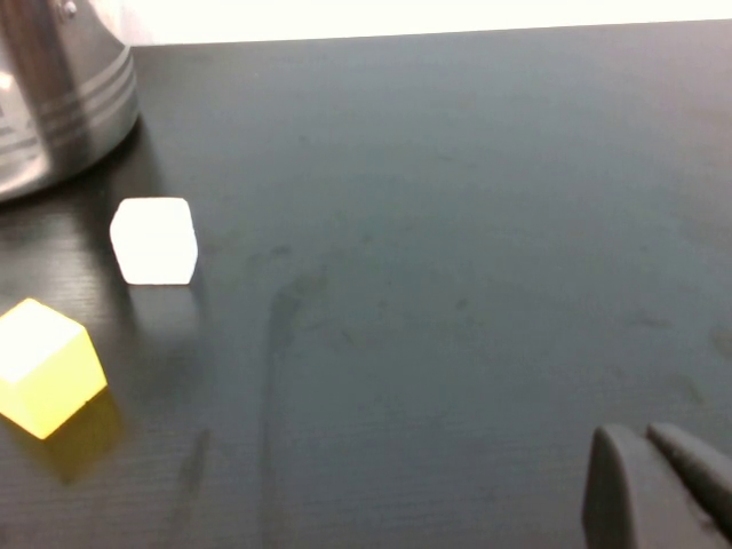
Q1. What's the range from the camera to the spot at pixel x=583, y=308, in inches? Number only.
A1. 13.3

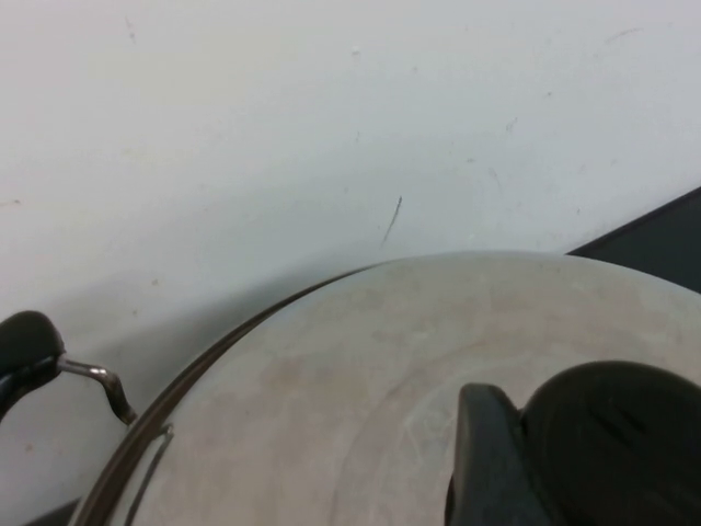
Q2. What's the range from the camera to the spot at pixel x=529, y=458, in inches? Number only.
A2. 3.4

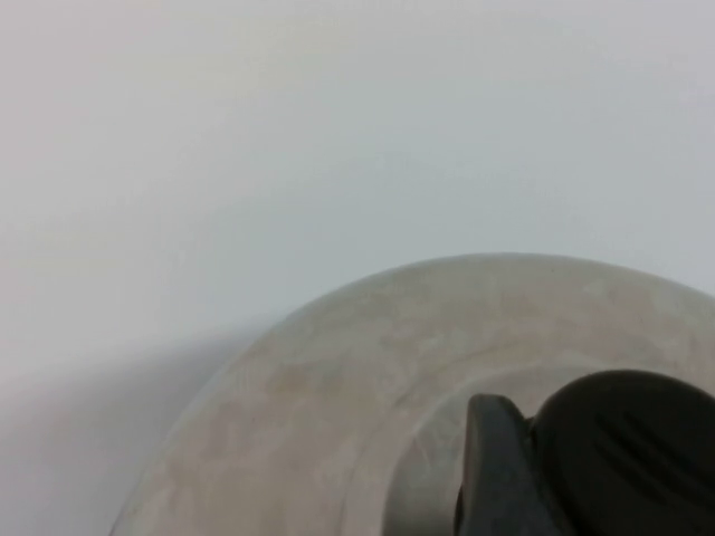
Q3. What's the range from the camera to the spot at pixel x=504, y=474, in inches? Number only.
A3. 3.3

